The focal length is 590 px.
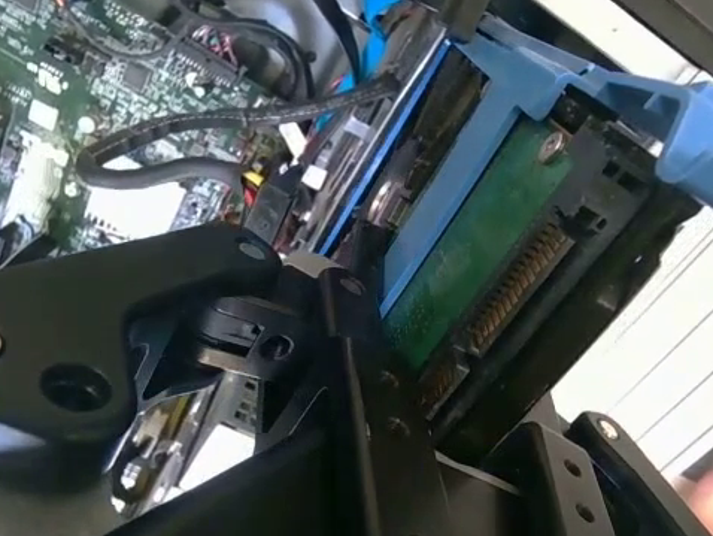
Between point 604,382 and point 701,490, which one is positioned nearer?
point 604,382

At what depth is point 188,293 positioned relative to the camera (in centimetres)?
9.4

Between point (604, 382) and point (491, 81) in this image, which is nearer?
point (491, 81)

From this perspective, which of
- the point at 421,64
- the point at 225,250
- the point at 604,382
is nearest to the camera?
the point at 225,250

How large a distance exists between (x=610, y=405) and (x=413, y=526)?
0.40 metres

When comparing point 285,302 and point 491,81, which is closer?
point 285,302

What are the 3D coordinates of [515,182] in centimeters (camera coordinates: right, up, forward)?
(3.0, 1.6, 11.1)

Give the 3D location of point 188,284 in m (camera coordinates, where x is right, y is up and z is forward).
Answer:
(-0.026, -0.003, 0.095)

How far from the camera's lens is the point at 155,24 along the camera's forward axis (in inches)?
11.92

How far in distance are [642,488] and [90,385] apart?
0.09 meters

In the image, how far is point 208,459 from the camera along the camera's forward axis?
0.24 metres

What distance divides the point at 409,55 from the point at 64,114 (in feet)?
0.70

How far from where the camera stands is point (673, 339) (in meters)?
0.39

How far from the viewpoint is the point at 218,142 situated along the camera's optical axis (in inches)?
12.89

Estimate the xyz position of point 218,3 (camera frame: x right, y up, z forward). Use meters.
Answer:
(-0.067, 0.129, 0.299)

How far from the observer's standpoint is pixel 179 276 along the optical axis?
0.311 feet

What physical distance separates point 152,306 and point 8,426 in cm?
2.9

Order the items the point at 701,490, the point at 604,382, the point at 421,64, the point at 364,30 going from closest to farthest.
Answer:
the point at 421,64
the point at 364,30
the point at 604,382
the point at 701,490

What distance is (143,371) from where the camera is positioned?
9.4 cm

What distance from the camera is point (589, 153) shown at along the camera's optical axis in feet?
0.31

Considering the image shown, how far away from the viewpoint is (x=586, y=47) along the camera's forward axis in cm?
16.2

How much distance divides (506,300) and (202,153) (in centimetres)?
26.0

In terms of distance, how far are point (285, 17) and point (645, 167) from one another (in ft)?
0.84
